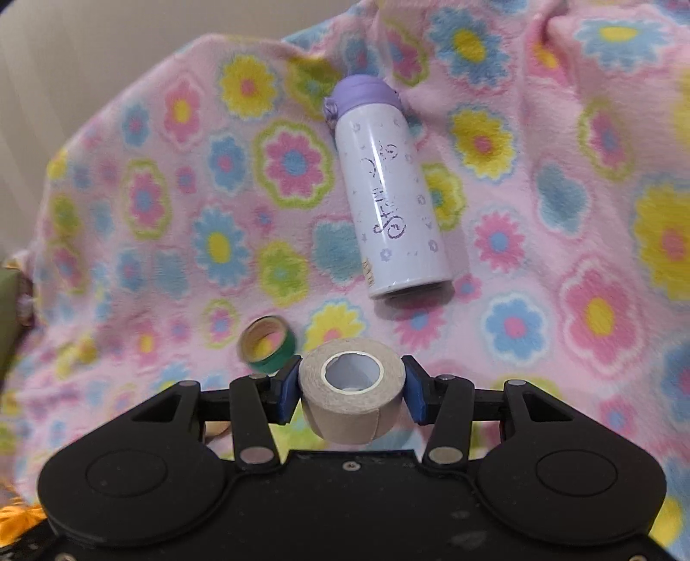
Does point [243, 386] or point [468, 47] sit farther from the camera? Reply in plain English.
Comparing point [468, 47] and point [243, 386], the more distant object is point [468, 47].

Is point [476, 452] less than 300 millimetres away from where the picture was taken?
Yes.

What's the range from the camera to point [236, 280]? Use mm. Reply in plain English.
Judging by eye, point [236, 280] is 285 millimetres from the camera.

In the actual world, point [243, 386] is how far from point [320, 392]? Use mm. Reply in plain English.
The estimated distance from point [320, 392] to point [243, 386] is 32 millimetres.

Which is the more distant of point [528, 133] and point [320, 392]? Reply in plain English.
Seen from the camera, of point [528, 133] and point [320, 392] the further one is point [528, 133].

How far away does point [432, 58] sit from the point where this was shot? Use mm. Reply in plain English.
The distance from the camera to point [432, 58] is 199 millimetres.

